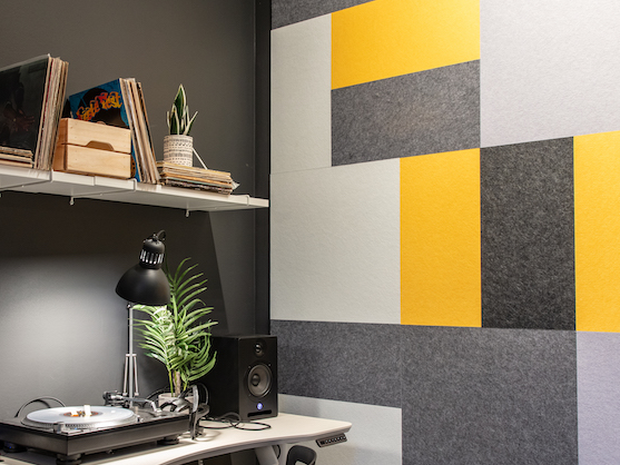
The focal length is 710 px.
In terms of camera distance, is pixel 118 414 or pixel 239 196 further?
pixel 239 196

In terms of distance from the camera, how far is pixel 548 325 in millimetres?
2232

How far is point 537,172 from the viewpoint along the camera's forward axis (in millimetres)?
2291

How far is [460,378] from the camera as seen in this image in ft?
7.74

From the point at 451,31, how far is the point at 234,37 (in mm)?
879

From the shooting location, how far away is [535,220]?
228 centimetres

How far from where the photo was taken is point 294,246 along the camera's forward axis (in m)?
2.77

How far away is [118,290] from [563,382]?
1339mm

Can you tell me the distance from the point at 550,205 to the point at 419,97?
1.92 feet

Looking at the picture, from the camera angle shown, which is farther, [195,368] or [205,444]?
[195,368]

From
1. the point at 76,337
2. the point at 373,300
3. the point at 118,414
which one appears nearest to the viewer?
the point at 118,414

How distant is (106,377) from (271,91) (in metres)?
1.34

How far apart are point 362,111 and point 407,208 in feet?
1.35

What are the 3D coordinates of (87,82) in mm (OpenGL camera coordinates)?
(-721, 486, -2255)

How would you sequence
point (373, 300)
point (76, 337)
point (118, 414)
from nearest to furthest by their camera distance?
point (118, 414) < point (76, 337) < point (373, 300)

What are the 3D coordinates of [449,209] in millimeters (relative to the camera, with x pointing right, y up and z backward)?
(456, 73, -2430)

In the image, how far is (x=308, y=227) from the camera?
8.98 feet

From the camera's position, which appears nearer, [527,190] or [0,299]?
[0,299]

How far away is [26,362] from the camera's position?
2.01 m

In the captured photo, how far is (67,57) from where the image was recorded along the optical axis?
7.24 feet

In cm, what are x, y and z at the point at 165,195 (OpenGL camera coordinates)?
(-44, 11, -214)

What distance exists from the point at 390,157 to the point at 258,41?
835mm

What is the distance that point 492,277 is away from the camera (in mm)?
2329
